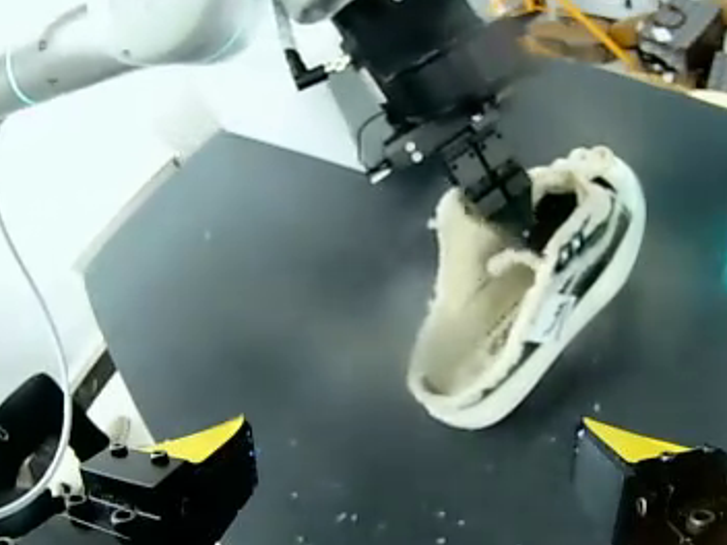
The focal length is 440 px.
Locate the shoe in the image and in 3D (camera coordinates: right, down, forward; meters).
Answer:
[529,304], at (0.100, 0.019, 0.251)

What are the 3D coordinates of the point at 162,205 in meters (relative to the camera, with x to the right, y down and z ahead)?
(-0.341, -0.111, 0.674)

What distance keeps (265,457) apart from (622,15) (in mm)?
2496

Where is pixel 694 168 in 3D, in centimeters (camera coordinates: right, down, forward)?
(32.3, -10.6, 33.1)

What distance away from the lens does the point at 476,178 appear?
0.267 m

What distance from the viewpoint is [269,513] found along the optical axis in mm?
307

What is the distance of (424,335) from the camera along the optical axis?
291mm

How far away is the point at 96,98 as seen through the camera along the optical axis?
1202 mm

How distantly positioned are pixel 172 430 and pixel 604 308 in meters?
0.413

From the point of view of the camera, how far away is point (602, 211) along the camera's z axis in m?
0.268

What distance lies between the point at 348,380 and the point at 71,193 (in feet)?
4.761

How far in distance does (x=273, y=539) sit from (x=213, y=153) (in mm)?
607

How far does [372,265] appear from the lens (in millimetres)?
415

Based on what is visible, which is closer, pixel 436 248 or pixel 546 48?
pixel 436 248

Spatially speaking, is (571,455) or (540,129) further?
(540,129)

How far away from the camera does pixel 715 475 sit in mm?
59

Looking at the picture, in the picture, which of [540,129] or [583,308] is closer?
[583,308]

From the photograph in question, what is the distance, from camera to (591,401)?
0.263 metres
